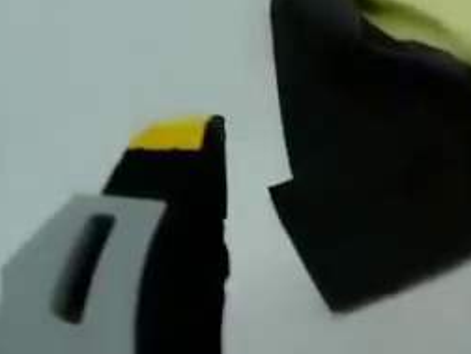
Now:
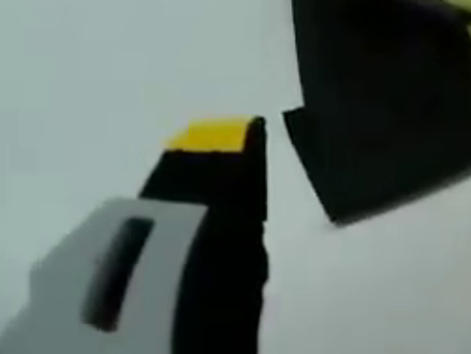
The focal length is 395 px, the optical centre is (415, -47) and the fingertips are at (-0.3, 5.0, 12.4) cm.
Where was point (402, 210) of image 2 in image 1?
[407, 297]
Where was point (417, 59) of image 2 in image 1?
[420, 122]
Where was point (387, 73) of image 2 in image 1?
[386, 140]
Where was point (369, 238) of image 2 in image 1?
[371, 326]
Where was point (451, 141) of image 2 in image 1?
[459, 219]
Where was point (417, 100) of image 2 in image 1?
[422, 172]
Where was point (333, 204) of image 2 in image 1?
[331, 291]
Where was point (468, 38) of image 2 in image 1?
out of view
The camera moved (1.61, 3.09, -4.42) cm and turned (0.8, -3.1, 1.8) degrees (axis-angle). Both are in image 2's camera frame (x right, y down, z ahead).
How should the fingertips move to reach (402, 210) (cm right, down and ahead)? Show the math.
In image 1: (407, 297)
Lens distortion: too large to triangulate
Estimated depth ≈ 18.2 cm
Right of the camera ≈ -0.7 cm
Down from the camera ≈ 13.9 cm
From the fingertips = (right, down, depth) - fingertips = (-0.7, 13.9, 18.2) - (-0.3, 5.0, 12.4) = (-0.4, 8.9, 5.8) cm
Would the fingertips close on that exact spot? no
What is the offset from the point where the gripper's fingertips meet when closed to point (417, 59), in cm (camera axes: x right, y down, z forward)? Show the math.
In image 1: (420, 122)
Lens distortion: too large to triangulate
Estimated depth ≈ 25.1 cm
Right of the camera = (x - centre x) · depth / focal length = (417 - 415) · 25.1 / 395 = 0.1 cm
Down from the camera = (y - centre y) · depth / focal length = (59 - (-47)) · 25.1 / 395 = 6.7 cm
From the fingertips = (right, down, depth) - fingertips = (0.1, 6.7, 25.1) - (-0.3, 5.0, 12.4) = (0.4, 1.7, 12.7) cm
Would the fingertips close on that exact spot? no
